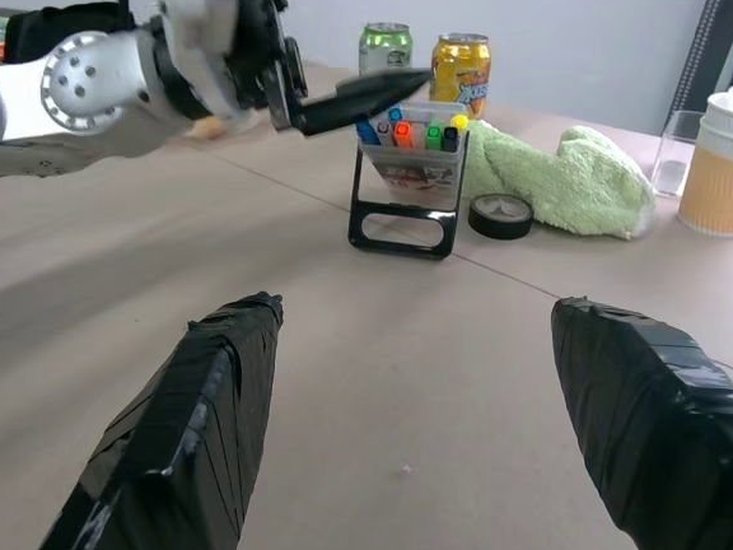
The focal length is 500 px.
the green cloth seen at (x=560, y=181) vs pixel (x=714, y=298) nearer	pixel (x=714, y=298)
range to the small black cap-like disc seen at (x=500, y=215) (centimetres)	37.4
measured distance the pen holder seen at (x=406, y=183) to the green cloth seen at (x=560, y=181) (centimetres)	11.6
pixel (x=356, y=209) z-depth (centimetres)	35.0
distant one of pixel (x=281, y=122), the pen holder seen at (x=406, y=183)	pen holder seen at (x=406, y=183)
